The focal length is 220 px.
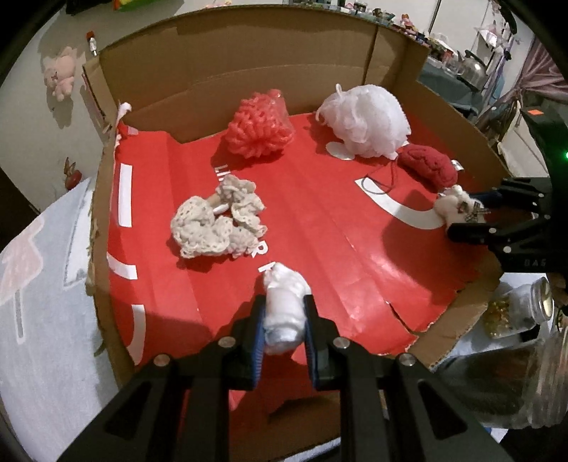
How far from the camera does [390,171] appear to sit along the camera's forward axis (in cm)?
19.8

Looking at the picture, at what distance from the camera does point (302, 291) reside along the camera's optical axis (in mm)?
119

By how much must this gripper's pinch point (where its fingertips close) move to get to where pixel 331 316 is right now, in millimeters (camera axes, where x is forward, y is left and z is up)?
(1, -31, -10)

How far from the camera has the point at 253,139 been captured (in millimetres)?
156

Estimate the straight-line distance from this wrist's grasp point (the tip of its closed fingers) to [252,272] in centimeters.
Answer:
3.0

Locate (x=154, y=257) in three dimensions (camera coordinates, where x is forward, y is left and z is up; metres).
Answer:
(0.115, 0.078, -0.007)

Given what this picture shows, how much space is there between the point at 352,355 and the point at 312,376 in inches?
0.65

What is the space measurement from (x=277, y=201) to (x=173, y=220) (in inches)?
3.37

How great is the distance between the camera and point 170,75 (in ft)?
0.410

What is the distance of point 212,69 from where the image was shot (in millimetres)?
139

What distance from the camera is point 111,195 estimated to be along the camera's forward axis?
0.098 meters

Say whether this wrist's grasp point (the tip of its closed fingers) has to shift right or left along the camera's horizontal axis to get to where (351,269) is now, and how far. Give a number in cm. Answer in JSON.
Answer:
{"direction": "right", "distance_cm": 4.8}

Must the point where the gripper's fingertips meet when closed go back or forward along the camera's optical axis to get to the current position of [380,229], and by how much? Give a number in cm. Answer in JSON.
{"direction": "forward", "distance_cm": 3.4}

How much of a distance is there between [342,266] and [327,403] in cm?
9.1

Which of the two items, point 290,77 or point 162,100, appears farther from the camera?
point 290,77

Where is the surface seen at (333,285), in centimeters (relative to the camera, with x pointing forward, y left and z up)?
(14.1, -3.3, -2.6)

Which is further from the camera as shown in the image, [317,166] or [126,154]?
[317,166]

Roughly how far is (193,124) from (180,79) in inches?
2.15

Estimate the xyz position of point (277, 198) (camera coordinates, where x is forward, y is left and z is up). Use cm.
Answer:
(17.0, 0.6, 3.8)

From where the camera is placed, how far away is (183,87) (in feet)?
0.465

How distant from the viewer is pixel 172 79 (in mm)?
129

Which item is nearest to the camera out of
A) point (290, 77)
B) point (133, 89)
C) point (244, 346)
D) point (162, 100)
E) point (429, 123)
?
point (244, 346)

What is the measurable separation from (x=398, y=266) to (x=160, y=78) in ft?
0.829

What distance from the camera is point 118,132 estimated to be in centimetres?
11.4

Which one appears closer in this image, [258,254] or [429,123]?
[258,254]

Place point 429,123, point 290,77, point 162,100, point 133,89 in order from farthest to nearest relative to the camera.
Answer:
point 429,123, point 290,77, point 162,100, point 133,89

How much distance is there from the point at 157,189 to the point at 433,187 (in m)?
0.270
